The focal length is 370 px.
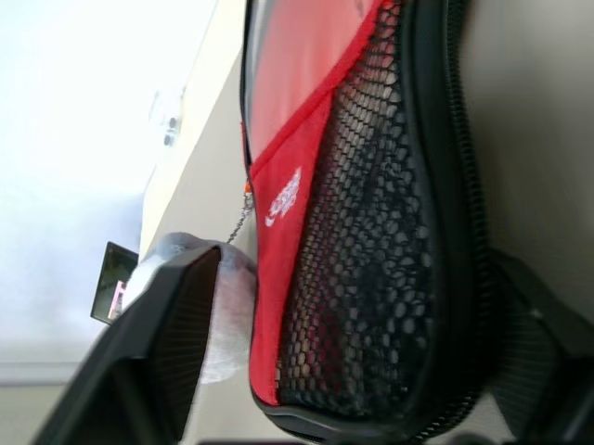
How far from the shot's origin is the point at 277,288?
0.141m

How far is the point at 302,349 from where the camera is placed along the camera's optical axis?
0.371 feet

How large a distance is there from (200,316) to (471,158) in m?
0.074

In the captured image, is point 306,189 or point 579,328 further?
point 306,189

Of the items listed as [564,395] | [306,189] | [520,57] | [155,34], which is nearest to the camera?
[564,395]

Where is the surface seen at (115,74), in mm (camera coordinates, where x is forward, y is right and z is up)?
(630, -307, 257)

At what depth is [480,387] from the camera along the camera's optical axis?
0.075m

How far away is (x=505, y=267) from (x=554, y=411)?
2.8 cm

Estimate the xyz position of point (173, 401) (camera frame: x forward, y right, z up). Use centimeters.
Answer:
(6.8, -2.2, -3.4)

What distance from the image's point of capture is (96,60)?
602 millimetres

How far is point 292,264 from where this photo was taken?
13.6cm

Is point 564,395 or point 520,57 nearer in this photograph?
point 564,395

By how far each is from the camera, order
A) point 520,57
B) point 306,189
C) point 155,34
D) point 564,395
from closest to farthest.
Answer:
point 564,395 → point 520,57 → point 306,189 → point 155,34

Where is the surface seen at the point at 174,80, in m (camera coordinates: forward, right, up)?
(0.654, -0.211, 0.256)

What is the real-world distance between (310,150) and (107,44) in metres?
0.585

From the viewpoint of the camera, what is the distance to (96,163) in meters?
0.787

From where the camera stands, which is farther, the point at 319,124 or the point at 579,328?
the point at 319,124

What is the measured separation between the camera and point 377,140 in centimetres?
9.6

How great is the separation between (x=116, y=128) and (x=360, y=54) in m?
0.727

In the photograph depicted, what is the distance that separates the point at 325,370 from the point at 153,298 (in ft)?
0.169

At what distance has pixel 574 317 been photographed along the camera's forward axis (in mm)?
66

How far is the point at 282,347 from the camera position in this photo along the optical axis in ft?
0.412

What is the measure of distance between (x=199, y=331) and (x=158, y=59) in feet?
2.119
